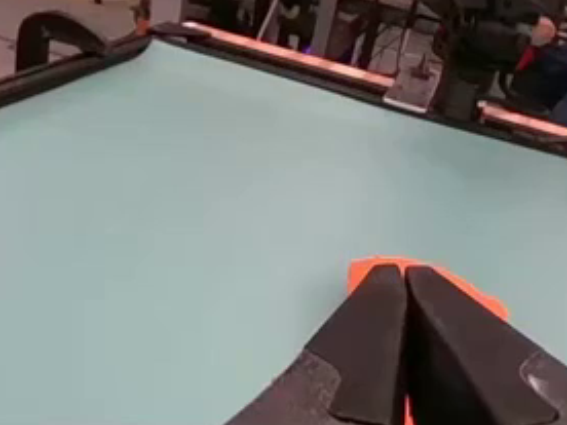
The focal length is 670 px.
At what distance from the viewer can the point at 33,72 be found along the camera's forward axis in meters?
0.62

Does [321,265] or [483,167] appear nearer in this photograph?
[321,265]

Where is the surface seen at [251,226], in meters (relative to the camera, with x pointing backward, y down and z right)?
(-0.477, 0.010, -0.022)

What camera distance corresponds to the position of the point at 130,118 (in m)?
0.62

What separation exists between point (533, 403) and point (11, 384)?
0.919 ft

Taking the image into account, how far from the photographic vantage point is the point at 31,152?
0.51 metres

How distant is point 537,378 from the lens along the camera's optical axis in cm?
6.7

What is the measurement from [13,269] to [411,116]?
539mm

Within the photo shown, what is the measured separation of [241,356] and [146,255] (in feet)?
0.35

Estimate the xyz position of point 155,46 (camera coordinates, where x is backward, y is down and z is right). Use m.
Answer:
(-0.831, -0.207, -0.157)

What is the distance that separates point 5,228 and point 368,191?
0.29 m

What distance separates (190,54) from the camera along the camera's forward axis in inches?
33.18

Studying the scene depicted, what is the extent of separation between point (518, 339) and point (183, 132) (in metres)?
0.55

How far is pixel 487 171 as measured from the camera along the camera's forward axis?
2.242 feet

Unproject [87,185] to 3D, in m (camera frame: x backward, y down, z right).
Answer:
(-0.484, -0.020, -0.138)

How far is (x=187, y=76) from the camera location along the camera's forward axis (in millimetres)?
759

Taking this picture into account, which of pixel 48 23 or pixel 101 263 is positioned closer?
pixel 101 263

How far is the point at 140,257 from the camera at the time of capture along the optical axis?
1.356 feet

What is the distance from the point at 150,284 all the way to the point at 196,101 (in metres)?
0.34

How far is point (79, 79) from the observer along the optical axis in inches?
26.77

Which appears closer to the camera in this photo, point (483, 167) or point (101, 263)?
point (101, 263)

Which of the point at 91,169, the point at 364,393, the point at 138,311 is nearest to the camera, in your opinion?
the point at 364,393

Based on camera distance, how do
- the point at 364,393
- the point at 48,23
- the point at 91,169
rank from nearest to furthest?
the point at 364,393
the point at 91,169
the point at 48,23
